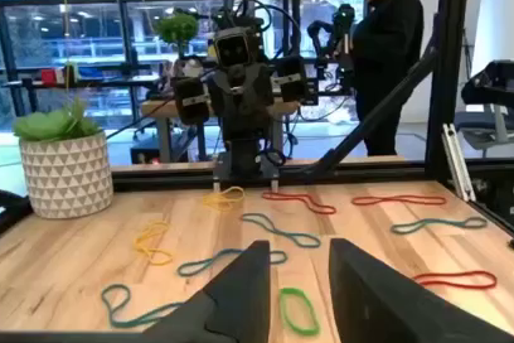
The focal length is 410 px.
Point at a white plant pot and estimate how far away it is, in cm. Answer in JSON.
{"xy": [66, 164], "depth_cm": 62.9}
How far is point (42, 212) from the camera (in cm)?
65.0
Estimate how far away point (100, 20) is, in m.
3.771
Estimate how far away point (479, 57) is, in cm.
387.2
